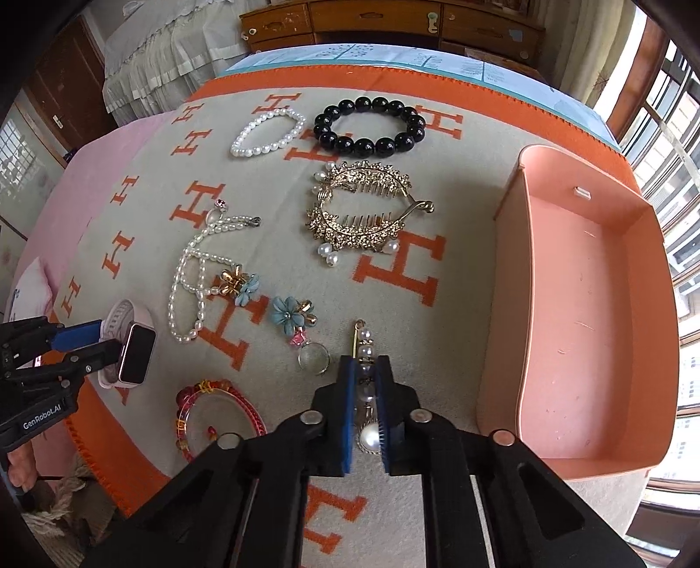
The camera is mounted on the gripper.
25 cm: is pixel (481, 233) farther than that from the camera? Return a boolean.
False
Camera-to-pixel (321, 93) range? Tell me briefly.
About 22.2 cm from the camera.
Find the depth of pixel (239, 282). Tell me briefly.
Estimated at 15.0 cm.
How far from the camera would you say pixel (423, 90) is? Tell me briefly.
Roughly 21.5 cm.
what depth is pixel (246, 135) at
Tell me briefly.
That's 20.5 cm.
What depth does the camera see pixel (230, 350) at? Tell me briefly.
Maybe 13.9 cm.
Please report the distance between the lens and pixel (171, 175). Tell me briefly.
About 20.1 cm.
